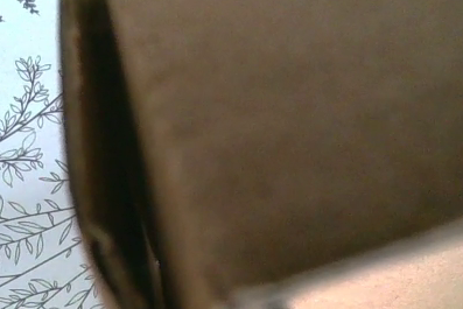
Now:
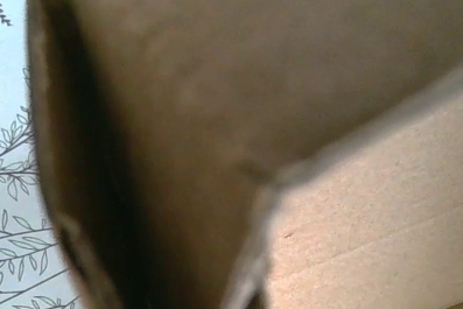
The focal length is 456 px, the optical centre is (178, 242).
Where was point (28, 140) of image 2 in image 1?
[22, 128]
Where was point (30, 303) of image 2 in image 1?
[27, 286]
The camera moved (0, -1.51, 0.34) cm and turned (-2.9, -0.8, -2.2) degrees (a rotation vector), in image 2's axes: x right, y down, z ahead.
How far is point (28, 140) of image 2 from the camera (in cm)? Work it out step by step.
In image 1: (22, 128)
Lens distortion: small
Corrected for the turn = (22, 128) rotated by (2.9, 0.8, 2.2) degrees = (32, 98)
Disparity in y = 98 − 140 = -42 px
Pixels from centre = 98 − 242 = -144 px
Depth = (focal length × move down − pixels from centre × move ahead) / disparity = (456 × (-1.51) − (-144) × 0.34) / (-42) = (-688.56 − (-48.96)) / (-42) = -639.6 / (-42) = 15.2 cm
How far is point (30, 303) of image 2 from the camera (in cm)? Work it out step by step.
In image 1: (27, 286)
Lens distortion: small
Corrected for the turn = (27, 286) rotated by (2.9, 0.8, 2.2) degrees = (33, 257)
Disparity in y = 257 − 303 = -46 px
Pixels from centre = 257 − 242 = 15 px
Depth = (focal length × move down − pixels from centre × move ahead) / disparity = (456 × (-1.51) − 15 × 0.34) / (-46) = (-688.56 − 5.1) / (-46) = -693.66 / (-46) = 15.1 cm
